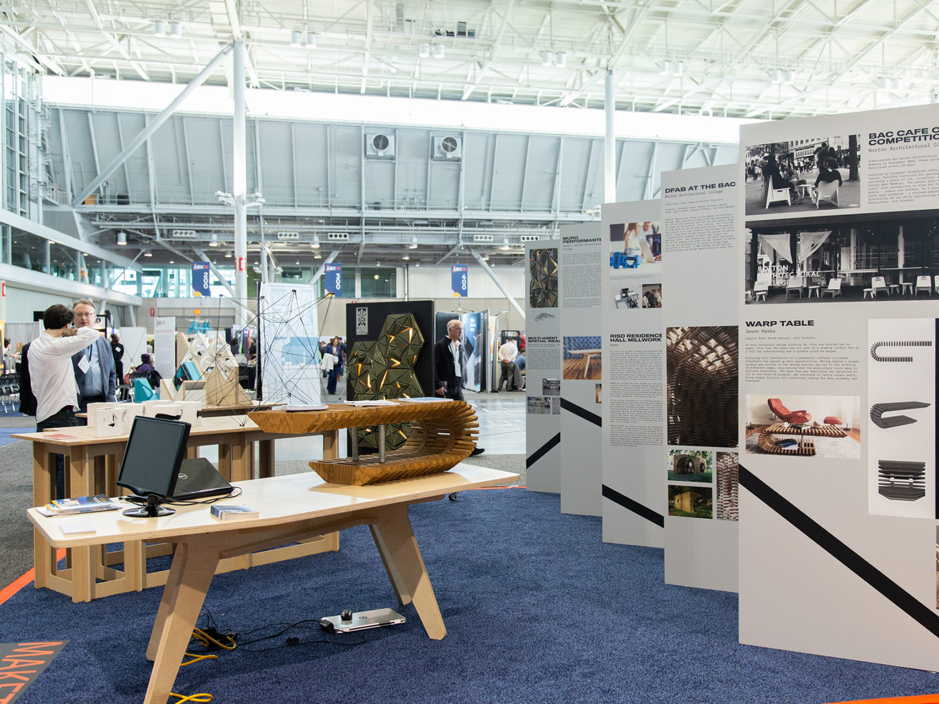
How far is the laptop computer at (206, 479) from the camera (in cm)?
260.9
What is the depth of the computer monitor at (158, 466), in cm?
233.8
